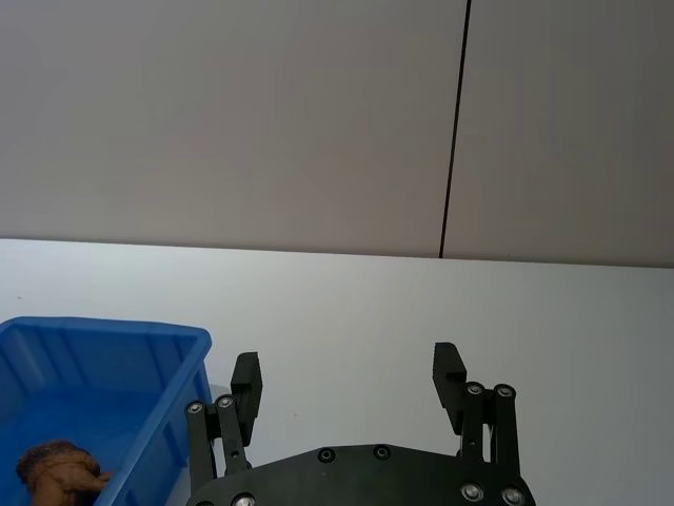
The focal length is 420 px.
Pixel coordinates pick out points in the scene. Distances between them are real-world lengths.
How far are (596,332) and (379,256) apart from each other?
0.850 feet

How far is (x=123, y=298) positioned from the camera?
0.486m

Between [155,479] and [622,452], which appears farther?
[622,452]

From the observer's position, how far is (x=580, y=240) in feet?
1.713

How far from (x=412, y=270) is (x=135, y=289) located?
342 mm

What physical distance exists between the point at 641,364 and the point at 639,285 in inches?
5.68

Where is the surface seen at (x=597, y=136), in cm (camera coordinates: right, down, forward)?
(29.2, -13.0, 45.7)

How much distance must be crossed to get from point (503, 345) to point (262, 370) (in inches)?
9.35

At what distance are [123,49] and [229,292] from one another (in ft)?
1.010

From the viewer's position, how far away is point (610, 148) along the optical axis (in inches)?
18.11

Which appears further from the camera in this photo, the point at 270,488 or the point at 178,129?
the point at 178,129

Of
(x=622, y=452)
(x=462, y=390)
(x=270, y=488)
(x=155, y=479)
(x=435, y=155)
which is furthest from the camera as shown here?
(x=435, y=155)

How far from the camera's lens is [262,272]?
1.732 ft

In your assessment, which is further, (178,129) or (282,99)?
(178,129)

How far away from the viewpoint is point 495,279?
505 millimetres

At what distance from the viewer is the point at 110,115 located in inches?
20.40

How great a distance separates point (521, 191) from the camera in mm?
502

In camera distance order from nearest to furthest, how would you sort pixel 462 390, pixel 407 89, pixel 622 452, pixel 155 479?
1. pixel 462 390
2. pixel 155 479
3. pixel 622 452
4. pixel 407 89

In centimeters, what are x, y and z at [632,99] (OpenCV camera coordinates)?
(31.3, -16.2, 43.2)

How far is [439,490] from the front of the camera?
3.96 inches

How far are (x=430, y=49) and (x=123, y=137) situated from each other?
39.1 centimetres

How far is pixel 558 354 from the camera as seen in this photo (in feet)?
1.305

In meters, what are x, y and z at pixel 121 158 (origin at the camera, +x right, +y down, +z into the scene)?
(-0.282, -0.125, 0.545)
